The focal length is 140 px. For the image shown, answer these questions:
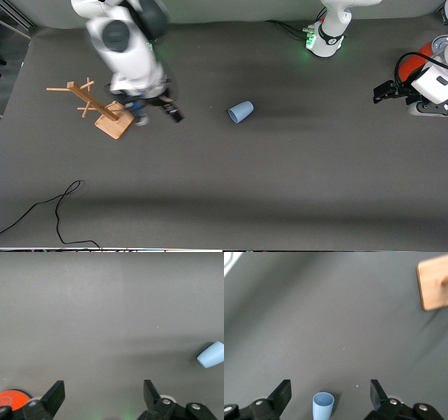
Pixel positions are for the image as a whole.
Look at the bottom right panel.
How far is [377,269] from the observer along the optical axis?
46.9 cm

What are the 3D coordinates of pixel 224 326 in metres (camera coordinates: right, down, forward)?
(-0.436, -0.039, 0.521)

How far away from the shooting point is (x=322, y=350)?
522 millimetres

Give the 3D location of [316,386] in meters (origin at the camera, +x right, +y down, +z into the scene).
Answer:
(-0.081, 0.202, 0.546)

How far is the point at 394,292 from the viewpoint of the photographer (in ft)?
1.57

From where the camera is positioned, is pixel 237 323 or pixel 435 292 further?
pixel 237 323

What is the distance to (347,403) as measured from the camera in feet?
1.81

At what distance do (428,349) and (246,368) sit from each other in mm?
717

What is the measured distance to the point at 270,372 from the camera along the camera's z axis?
54.4 centimetres

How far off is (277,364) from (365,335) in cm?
36.2

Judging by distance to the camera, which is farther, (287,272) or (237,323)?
(237,323)

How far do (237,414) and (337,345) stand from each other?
1.397ft

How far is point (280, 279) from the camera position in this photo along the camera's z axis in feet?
1.60

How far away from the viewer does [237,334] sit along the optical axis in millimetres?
524

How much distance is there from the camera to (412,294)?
47.7 cm

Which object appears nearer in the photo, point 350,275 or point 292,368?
point 350,275

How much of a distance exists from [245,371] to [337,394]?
388 millimetres
